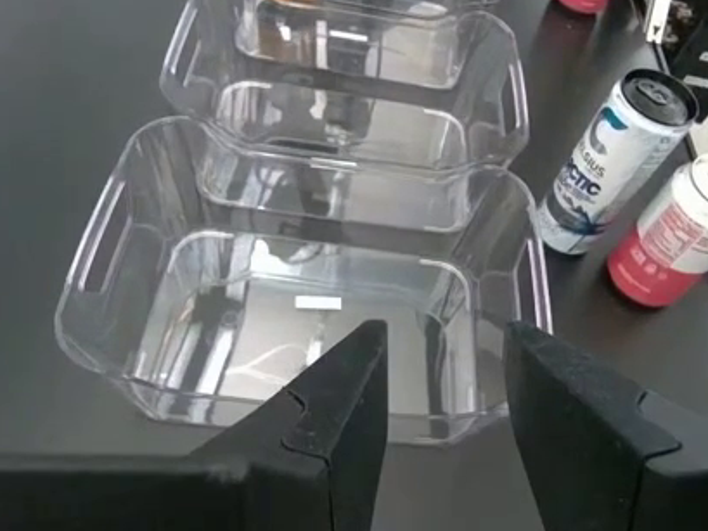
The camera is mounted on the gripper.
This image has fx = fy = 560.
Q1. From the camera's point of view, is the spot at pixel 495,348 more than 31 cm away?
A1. yes

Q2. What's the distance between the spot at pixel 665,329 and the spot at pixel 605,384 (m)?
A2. roughly 0.417 m

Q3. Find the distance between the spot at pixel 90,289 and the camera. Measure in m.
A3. roughly 0.302 m

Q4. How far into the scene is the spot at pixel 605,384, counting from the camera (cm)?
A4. roughly 7.4 cm

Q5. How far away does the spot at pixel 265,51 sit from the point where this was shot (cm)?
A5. roughly 54.4 cm

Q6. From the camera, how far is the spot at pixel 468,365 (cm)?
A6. roughly 39.4 cm

